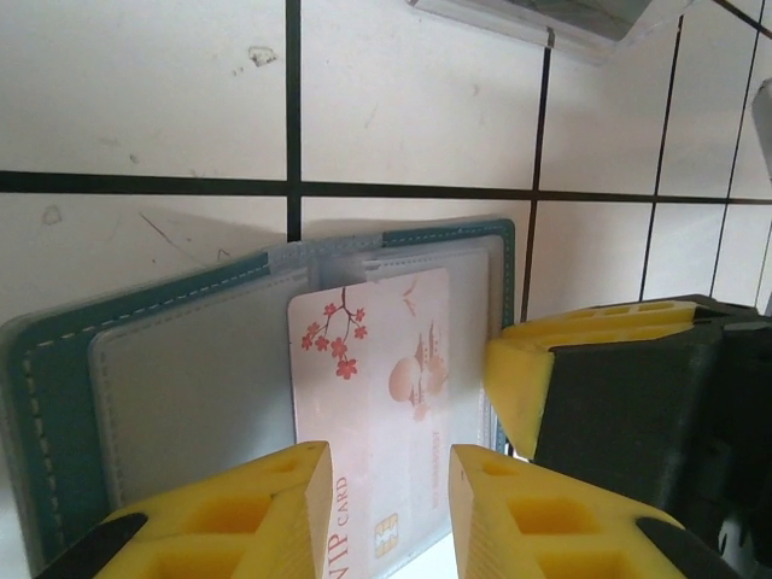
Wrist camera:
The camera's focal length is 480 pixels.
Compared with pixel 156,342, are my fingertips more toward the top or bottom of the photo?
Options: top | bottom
bottom

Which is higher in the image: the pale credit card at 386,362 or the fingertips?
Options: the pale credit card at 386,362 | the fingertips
the pale credit card at 386,362

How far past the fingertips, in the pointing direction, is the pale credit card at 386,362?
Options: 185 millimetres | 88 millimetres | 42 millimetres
42 millimetres

